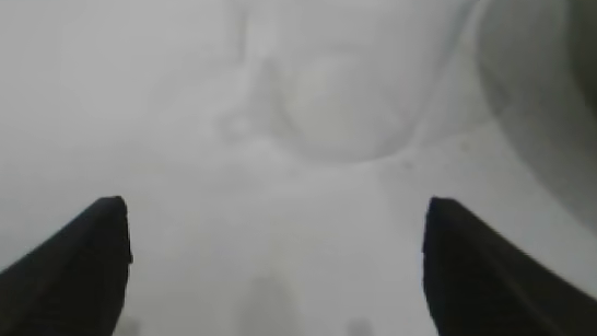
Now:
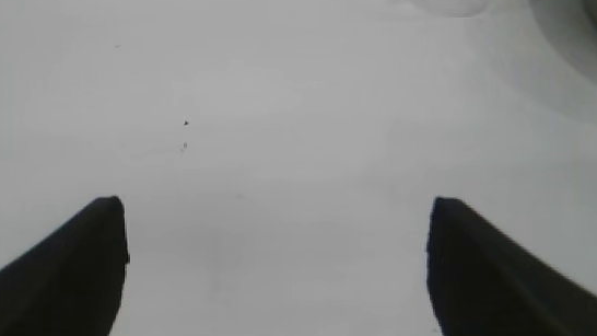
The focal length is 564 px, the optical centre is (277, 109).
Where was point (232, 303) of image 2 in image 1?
out of view
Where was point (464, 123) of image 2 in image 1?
out of view
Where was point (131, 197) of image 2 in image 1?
out of view
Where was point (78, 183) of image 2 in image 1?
out of view
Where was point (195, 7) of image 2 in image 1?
out of view
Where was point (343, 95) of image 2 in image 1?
out of view
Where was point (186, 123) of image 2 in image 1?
out of view
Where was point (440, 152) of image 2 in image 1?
out of view
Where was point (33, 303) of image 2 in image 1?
on the gripper
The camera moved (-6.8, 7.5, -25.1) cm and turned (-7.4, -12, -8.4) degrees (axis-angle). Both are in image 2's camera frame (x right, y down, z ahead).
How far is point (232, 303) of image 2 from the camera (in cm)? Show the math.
Match in image 1: out of view, so can't triangulate
Depth ≈ 33.8 cm
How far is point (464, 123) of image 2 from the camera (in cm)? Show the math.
Match in image 1: out of view, so can't triangulate
Depth ≈ 40.2 cm
